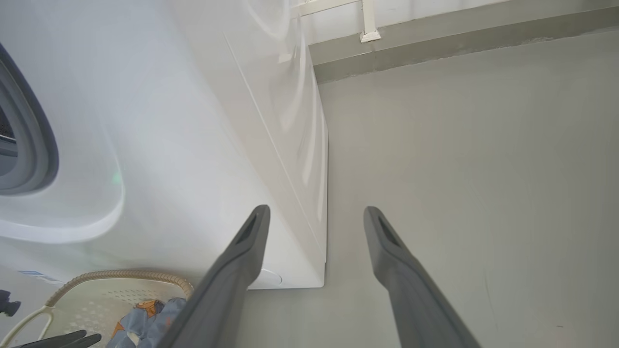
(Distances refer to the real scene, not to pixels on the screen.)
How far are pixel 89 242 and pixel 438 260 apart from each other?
19.04 inches

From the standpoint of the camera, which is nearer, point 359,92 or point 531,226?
point 531,226

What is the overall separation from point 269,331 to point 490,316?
1.012 ft

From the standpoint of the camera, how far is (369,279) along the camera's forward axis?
0.374 metres

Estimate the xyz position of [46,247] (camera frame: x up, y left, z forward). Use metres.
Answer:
(-0.101, 0.361, 0.309)

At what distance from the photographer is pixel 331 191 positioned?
0.516 m

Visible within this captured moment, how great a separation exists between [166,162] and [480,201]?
1.569ft

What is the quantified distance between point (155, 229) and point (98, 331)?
305 mm

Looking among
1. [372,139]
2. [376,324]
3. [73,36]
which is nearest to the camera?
[73,36]

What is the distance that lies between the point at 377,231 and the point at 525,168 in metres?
0.517

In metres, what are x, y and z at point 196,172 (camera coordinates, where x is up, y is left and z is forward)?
(0.001, 0.084, 0.178)

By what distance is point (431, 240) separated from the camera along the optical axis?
391 mm

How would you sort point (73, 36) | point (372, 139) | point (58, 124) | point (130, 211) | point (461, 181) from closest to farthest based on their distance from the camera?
point (73, 36) → point (58, 124) → point (130, 211) → point (461, 181) → point (372, 139)

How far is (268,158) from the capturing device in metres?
0.202

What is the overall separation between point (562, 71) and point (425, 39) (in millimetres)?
381

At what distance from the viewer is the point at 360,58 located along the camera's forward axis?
2.633 feet

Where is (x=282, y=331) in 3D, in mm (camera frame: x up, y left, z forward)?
(-237, 38, 355)

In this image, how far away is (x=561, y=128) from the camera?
47.2 cm

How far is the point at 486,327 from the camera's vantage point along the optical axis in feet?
0.966

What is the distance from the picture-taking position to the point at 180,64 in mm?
119

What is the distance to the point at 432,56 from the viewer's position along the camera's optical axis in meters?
0.795

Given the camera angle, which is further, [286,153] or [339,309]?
[339,309]

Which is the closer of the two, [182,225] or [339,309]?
[182,225]
